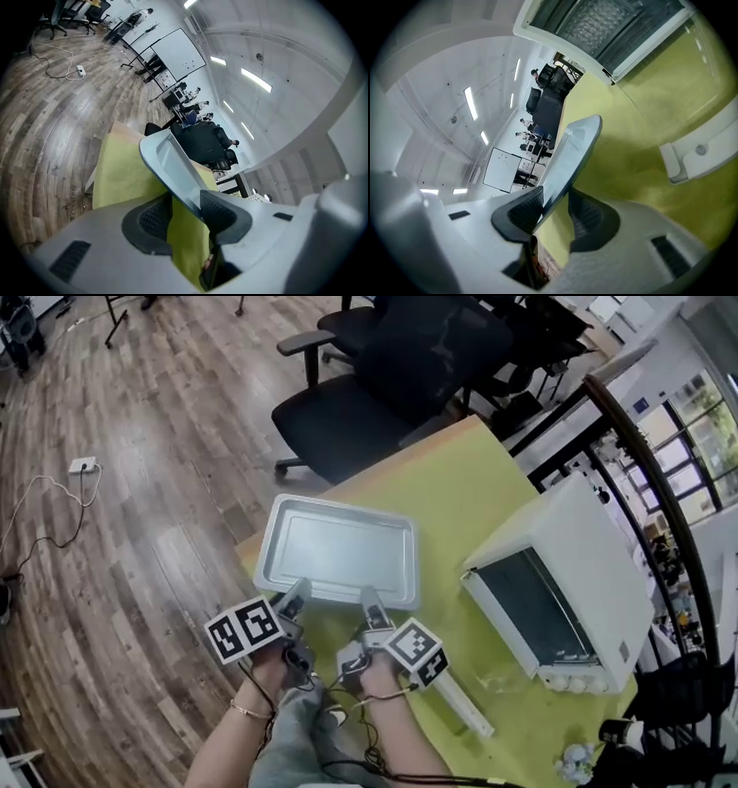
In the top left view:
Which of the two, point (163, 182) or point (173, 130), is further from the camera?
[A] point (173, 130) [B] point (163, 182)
[A] point (173, 130)
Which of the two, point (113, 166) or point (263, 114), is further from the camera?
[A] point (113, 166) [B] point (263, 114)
[B] point (263, 114)
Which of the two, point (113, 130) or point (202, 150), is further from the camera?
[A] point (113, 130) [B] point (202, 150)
[B] point (202, 150)
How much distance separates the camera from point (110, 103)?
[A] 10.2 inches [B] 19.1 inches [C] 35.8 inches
[C] 35.8 inches
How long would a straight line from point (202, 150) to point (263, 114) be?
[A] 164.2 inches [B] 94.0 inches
[A] 164.2 inches
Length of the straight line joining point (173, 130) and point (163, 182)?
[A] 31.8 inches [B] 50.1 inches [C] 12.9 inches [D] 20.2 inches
[B] 50.1 inches
